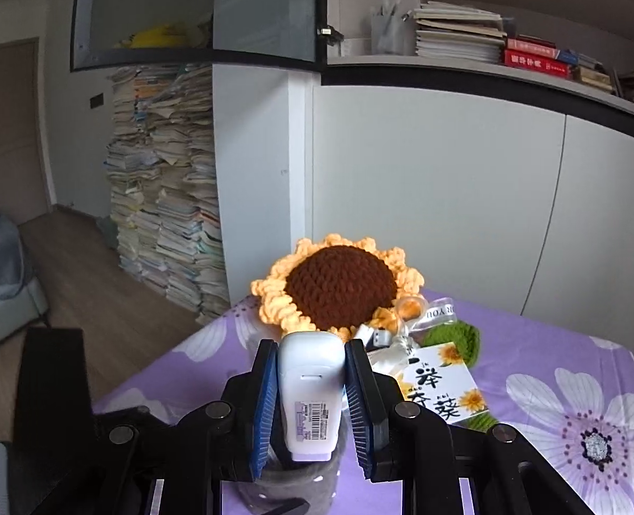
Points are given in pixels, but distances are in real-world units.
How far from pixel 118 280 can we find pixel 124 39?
4.687ft

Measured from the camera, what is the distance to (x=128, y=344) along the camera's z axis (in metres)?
1.028

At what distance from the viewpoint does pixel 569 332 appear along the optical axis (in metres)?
0.360

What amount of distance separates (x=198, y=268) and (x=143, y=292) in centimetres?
45.3

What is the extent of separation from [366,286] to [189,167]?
33.62 inches

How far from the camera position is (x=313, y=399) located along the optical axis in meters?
0.113

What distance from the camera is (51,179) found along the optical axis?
8.609 ft

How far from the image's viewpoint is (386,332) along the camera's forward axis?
0.309 metres

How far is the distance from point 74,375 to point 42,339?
0.027m

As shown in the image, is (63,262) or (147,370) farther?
(63,262)

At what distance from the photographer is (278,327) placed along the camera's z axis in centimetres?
39.2

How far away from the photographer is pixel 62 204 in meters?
2.626

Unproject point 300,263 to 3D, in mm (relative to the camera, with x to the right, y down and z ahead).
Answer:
(-21, 7, 405)

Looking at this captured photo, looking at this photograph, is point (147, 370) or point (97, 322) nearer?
point (147, 370)

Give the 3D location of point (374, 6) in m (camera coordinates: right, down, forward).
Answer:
(0.134, -0.572, 0.566)

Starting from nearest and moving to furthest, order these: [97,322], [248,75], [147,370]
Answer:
1. [147,370]
2. [248,75]
3. [97,322]

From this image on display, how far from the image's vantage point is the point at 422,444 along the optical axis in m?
0.060

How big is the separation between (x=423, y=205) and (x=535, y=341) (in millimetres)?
357

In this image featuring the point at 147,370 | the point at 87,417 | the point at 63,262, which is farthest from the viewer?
the point at 63,262

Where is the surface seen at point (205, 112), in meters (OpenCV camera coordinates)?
(-0.318, -0.421, 0.832)

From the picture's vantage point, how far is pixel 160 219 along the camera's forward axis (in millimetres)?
1166

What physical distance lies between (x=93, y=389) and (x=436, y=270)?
1081 mm

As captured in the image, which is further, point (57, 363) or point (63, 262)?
point (63, 262)
